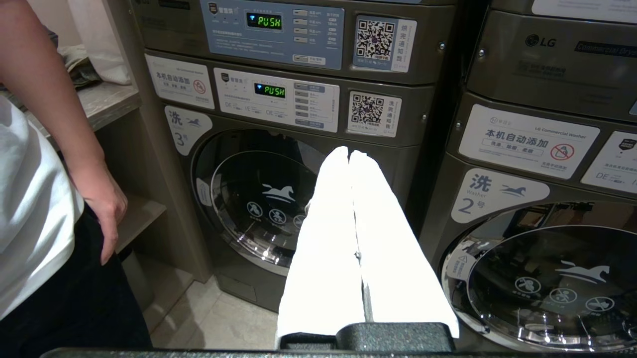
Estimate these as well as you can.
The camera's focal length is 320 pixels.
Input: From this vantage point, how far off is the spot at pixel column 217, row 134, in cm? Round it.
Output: I'd estimate 82 centimetres.
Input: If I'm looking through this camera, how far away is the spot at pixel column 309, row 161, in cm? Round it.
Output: Roughly 78 centimetres.
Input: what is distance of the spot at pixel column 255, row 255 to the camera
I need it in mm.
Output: Around 1072 millimetres.
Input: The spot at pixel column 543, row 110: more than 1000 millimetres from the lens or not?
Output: No
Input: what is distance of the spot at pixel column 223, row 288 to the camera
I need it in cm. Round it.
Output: I'd estimate 135 centimetres.
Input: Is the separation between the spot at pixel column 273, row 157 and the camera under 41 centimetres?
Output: No
